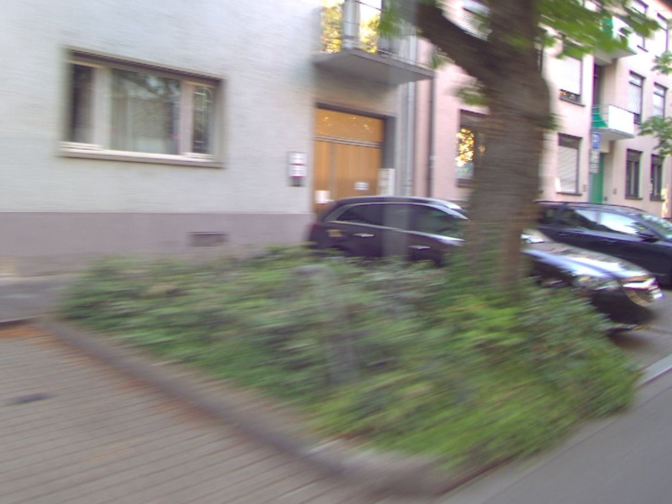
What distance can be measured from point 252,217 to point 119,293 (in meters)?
5.50

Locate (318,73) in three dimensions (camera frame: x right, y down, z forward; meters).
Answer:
(-0.35, -3.47, 12.33)

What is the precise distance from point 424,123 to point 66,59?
9.07 meters

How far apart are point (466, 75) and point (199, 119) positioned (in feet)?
32.1

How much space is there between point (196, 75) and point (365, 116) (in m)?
6.46

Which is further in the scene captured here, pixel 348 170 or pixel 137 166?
pixel 348 170

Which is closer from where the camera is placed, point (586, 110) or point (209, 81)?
point (209, 81)

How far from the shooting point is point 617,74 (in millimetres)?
25145

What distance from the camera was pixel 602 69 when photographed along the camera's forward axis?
25056 mm

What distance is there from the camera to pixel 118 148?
919 cm

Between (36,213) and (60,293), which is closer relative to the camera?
(60,293)

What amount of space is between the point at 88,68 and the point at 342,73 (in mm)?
5622

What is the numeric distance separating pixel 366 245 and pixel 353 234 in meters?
0.31

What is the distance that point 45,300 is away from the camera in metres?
6.54

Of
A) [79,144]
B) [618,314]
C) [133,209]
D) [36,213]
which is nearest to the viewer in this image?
[618,314]

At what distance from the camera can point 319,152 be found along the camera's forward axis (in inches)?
511

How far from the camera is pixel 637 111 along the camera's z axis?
24701mm

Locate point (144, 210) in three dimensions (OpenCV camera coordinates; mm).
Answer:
(-3025, -629, 9379)

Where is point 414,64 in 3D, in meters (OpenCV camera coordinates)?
(0.52, -1.20, 4.15)

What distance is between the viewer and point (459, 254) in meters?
5.13

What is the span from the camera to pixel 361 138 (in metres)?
14.1

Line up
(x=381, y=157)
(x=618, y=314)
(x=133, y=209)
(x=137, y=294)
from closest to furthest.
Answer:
(x=137, y=294) < (x=618, y=314) < (x=133, y=209) < (x=381, y=157)

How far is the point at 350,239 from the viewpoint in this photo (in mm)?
8989
